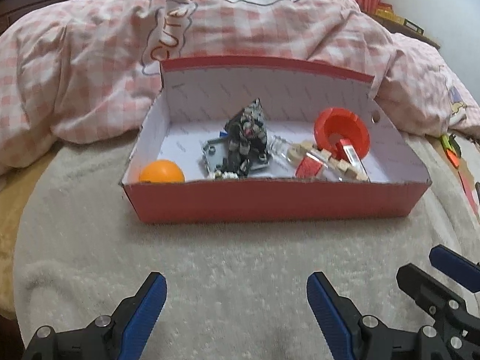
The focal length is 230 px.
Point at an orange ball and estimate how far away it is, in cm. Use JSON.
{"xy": [161, 171], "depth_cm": 17.2}
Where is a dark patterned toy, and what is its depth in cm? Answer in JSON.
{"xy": [247, 138], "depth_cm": 19.0}
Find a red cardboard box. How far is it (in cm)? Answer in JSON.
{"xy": [268, 202], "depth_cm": 16.9}
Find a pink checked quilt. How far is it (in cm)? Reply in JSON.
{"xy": [82, 76], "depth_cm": 19.9}
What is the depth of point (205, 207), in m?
0.17
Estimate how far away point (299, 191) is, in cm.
15.9
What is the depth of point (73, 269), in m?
0.15
